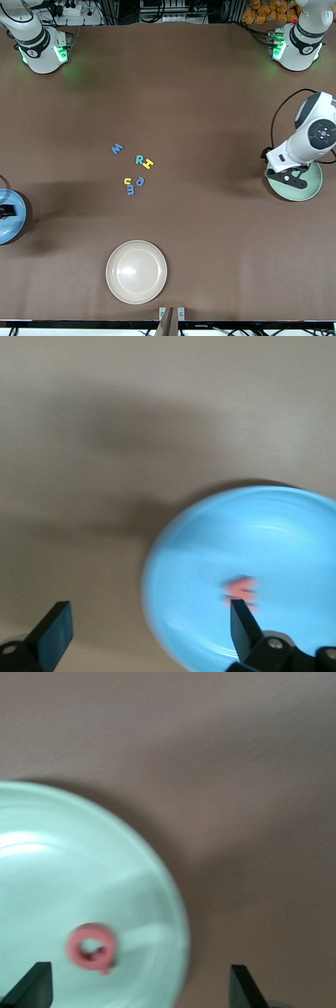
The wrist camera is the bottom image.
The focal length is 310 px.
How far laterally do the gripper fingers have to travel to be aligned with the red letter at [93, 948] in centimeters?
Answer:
3.6 cm left
